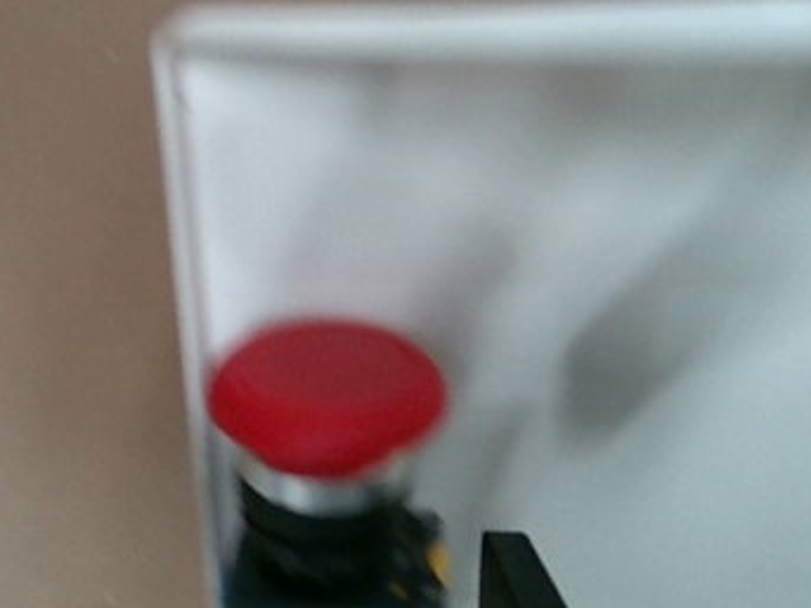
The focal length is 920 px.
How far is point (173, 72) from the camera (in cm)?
28.9
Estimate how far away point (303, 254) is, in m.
0.24
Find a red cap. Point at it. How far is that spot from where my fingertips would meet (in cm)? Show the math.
Where the fingertips would meet: at (220, 554), depth ≈ 16.4 cm
Red cap: at (329, 398), depth ≈ 18.2 cm
Ahead = object depth − fingertip depth = 18.2 − 16.4 = 1.8 cm
Right of the fingertips ≈ 2.1 cm
Down from the fingertips ≈ -2.5 cm
Straight-line distance = √(ahead² + right² + down²) = √(1.8² + 2.1² + (-2.5)²) = 3.7 cm
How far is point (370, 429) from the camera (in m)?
0.18
